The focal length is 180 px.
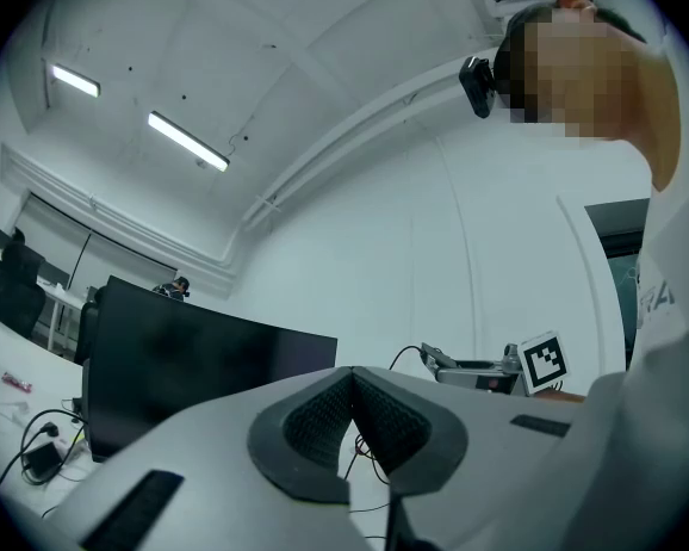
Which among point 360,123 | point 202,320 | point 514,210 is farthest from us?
point 360,123

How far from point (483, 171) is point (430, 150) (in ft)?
1.70

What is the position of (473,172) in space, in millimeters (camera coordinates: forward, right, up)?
(846, 767, 626)

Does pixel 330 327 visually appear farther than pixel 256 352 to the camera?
Yes

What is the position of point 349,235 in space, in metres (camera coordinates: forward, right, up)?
(1.408, 0.041, 0.318)

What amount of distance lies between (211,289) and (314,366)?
325.4cm

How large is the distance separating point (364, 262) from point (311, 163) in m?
1.35

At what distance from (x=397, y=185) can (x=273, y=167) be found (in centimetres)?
203.6

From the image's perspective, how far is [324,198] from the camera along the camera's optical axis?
1.99 m

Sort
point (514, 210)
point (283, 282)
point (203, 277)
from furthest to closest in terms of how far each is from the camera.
point (203, 277)
point (283, 282)
point (514, 210)

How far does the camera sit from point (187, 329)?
286mm

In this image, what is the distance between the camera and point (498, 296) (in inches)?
23.11

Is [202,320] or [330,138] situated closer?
[202,320]

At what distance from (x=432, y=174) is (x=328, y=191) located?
1274 mm

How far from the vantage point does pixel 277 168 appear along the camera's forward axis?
237.8 centimetres

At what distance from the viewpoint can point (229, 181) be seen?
2.49m

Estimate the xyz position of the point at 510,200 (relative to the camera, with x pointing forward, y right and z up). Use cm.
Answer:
(65.4, 81.7, 37.6)

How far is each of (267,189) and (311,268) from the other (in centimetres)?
134.5

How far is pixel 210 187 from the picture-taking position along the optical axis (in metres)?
2.55

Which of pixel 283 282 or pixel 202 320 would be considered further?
pixel 283 282

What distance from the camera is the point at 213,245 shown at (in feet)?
8.72

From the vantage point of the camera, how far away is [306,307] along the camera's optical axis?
1436 mm

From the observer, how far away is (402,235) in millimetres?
1051
